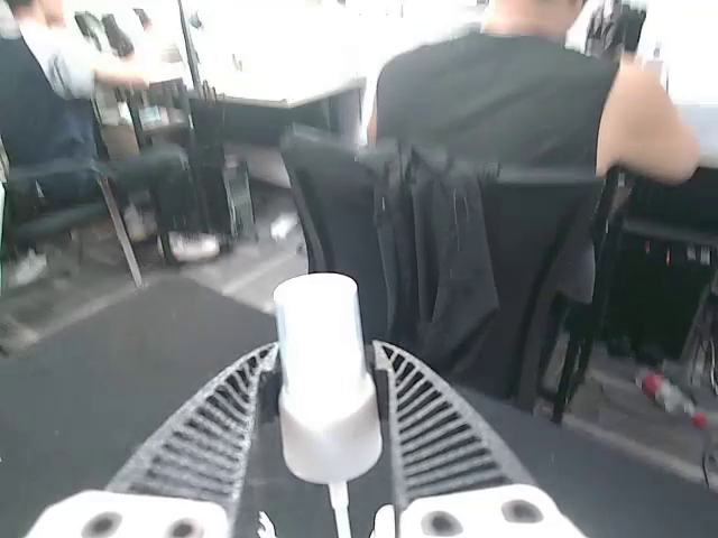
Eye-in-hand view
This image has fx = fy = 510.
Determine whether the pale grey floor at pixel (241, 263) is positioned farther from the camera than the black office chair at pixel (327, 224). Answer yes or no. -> yes
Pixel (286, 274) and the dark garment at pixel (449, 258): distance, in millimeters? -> 1376 millimeters
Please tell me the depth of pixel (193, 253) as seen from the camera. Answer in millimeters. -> 2059 millimeters
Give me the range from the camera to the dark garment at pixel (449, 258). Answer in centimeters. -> 68.0 centimeters
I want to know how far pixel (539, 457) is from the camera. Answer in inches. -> 17.8 inches
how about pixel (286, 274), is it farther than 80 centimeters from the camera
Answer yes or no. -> yes
